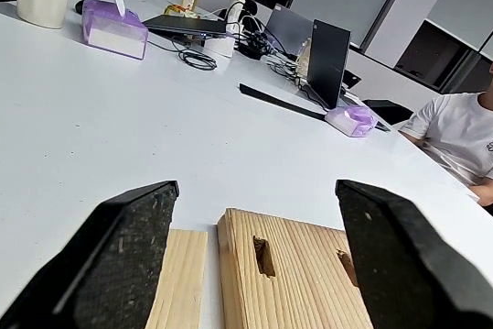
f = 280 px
Query: After spinning the image half a turn, is the purple tissue box @ (x=111, y=32) on the left-hand side?
Result: no
Query: The purple tissue box @ (x=111, y=32) lands on which side, right or left, if the image is flipped top-to-bottom?
Result: left
